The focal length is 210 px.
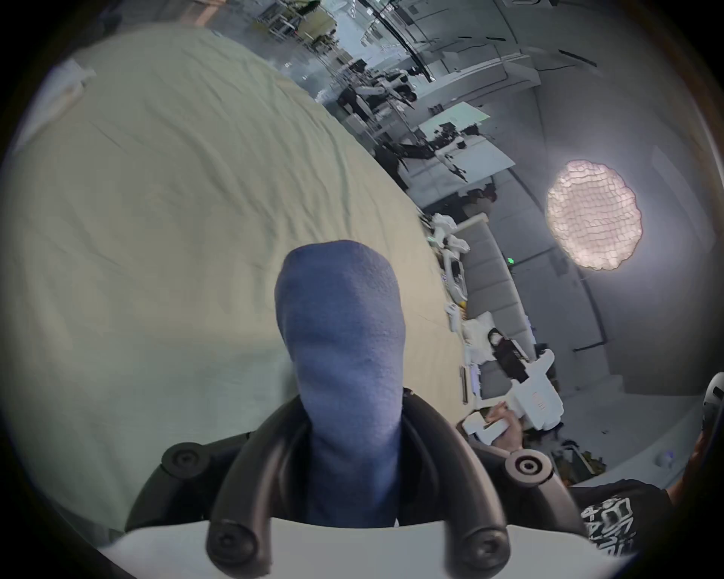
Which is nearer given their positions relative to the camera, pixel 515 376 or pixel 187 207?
pixel 187 207

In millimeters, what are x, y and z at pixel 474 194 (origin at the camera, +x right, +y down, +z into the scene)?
(2171, -1849, 3507)

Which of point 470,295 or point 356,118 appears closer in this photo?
point 470,295

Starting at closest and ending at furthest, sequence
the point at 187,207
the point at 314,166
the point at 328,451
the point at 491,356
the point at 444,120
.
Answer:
the point at 328,451 < the point at 187,207 < the point at 314,166 < the point at 491,356 < the point at 444,120

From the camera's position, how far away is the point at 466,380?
0.827 meters

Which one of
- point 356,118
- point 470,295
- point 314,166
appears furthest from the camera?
point 356,118

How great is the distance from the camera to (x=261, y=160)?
0.297 m

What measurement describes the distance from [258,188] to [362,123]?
3.384 m

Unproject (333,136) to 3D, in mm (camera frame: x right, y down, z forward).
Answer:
(-99, -522, 601)

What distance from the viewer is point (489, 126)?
4760 millimetres

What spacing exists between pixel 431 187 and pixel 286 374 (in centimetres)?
340.0

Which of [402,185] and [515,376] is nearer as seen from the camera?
[515,376]

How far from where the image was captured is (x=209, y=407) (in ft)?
0.465

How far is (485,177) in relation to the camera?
2.325 m

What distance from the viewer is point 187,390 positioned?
0.131 meters

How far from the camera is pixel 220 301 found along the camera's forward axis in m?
0.189

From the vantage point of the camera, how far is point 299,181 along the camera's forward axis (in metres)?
0.367

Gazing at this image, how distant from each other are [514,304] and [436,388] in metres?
0.834

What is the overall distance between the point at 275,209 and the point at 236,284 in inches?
5.64

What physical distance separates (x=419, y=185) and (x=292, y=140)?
10.767 ft

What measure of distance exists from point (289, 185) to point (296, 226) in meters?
0.091

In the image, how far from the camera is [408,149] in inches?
92.20

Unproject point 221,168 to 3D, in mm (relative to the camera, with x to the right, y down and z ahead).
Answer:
(-199, -172, 226)
